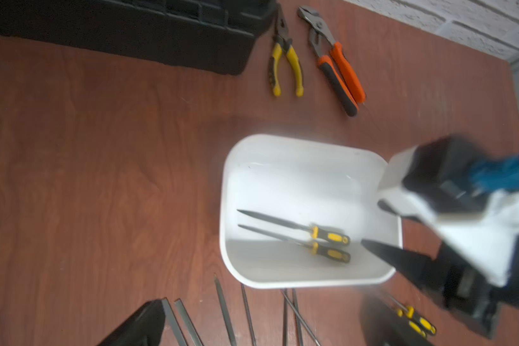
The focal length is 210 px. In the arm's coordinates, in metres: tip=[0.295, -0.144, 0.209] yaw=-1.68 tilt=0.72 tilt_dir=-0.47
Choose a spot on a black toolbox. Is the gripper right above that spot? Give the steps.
Black toolbox: at (193, 28)
Going straight down, the gripper lands at: (225, 263)
Offset right in the image ≈ -0.046 m
Offset up in the image ≈ 0.234 m
Image right, in the arm's axes = (cos(yaw), sin(yaw)) = (cos(-1.68), sin(-1.68)) = (-0.109, -0.994)
Image up, in the arm's axes = (-sin(yaw), cos(yaw)) = (0.994, -0.109)
Move = offset right × image right + offset up × image up = -0.046 × (-0.109, -0.994) + 0.234 × (0.994, -0.109) = (0.238, 0.020) m
Goal = tip + move = (0.295, -0.144) + (0.238, 0.020) = (0.533, -0.124) m
Distance to move = √(0.238² + 0.020²) = 0.239 m
Lined up (within 0.02 m)? 0.239 ≥ 0.02, so no
